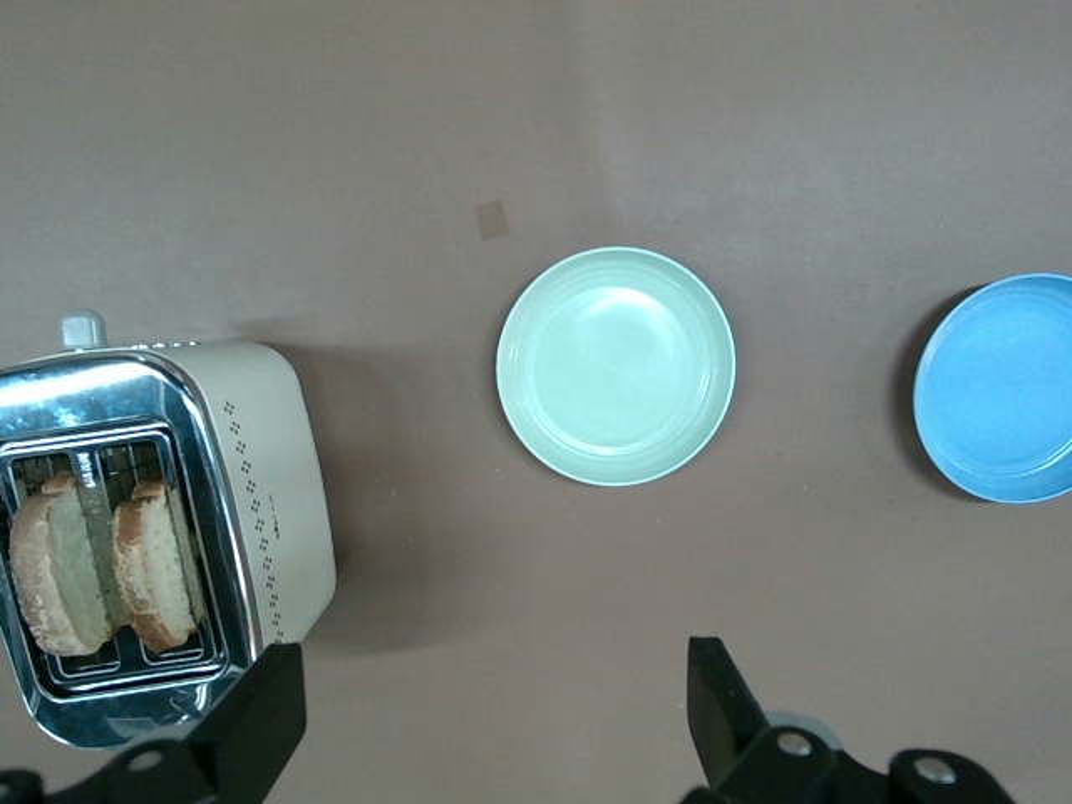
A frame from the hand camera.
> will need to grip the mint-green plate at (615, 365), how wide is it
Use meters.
0.201 meters
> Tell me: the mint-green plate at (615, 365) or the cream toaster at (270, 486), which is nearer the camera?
The cream toaster
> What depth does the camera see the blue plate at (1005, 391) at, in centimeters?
56.8 centimeters
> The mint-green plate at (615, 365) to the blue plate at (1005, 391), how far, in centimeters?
34.7 centimeters
